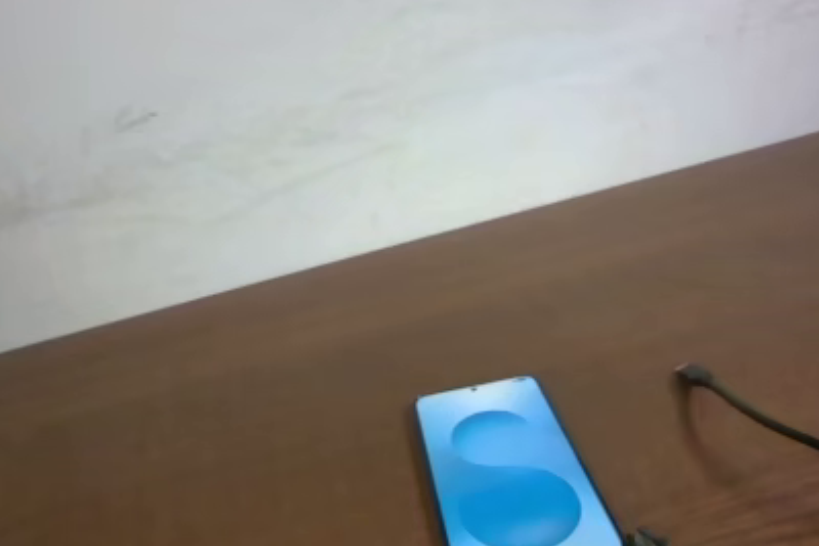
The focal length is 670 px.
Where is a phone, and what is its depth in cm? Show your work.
Location: (531, 532)
Endpoints: (441, 517), (591, 483)
Span in pixels = sqrt((591 - 441)^2 + (517 - 483)^2) = 154 px
Physical span ≈ 7.3 cm
Depth = focal length * physical span / span in pixels = 670 * 7.3 / 154 = 31.8 cm
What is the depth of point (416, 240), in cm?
63.7
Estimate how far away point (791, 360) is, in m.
0.37
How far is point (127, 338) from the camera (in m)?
0.59
